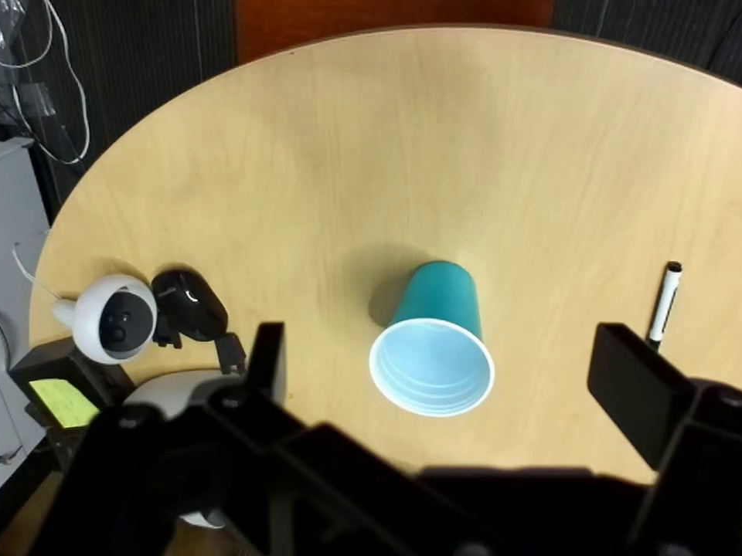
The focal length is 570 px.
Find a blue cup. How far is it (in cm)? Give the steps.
Position in the image: (430, 356)
Opposite edges: (411, 279), (443, 415)
Span in the image = √((443 − 411)² + (415 − 279)²) = 140 px
Actual span ≈ 12.0 cm
Depth = focal length × actual span / span in the image = 570 × 12.0 / 140 = 48.9 cm
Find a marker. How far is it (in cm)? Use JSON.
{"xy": [674, 269], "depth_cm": 47.5}
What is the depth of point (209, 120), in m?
0.498
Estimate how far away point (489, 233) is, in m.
0.498
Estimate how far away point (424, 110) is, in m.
0.455
